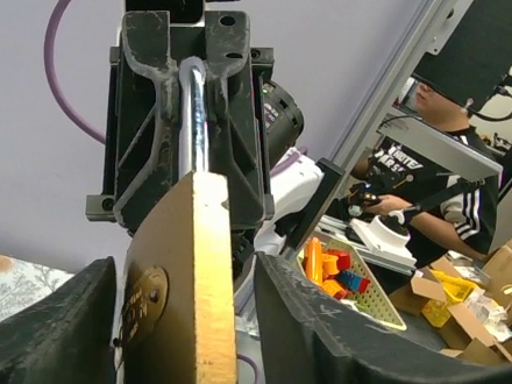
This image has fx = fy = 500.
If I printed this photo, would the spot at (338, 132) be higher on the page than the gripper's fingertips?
Yes.
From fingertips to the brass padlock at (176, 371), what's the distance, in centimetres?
Approximately 5.9 cm.
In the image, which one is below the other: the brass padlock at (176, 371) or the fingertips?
The brass padlock at (176, 371).
